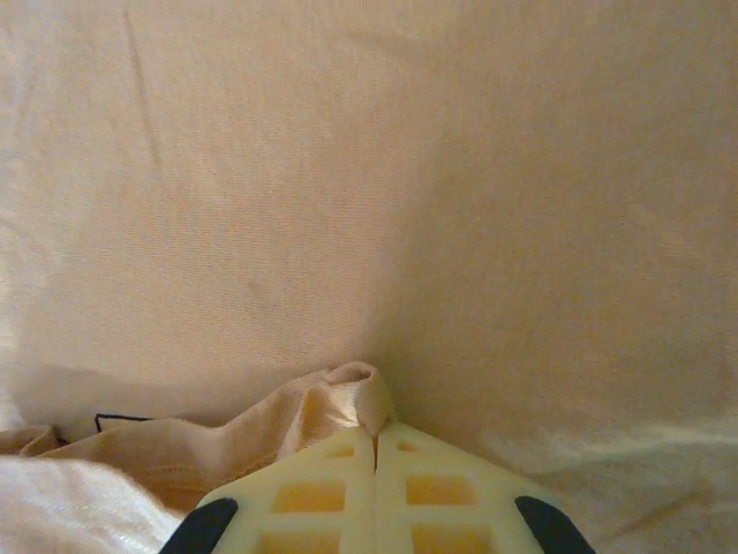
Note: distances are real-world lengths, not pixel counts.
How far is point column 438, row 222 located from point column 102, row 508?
Approximately 0.133 meters
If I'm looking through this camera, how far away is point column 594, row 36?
Approximately 0.075 meters
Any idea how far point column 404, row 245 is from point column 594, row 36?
Approximately 0.049 meters
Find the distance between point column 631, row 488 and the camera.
Approximately 0.085 meters
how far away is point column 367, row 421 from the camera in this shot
Approximately 0.091 meters
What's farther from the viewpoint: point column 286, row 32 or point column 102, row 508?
Point column 102, row 508
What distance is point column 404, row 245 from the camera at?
Approximately 0.094 meters
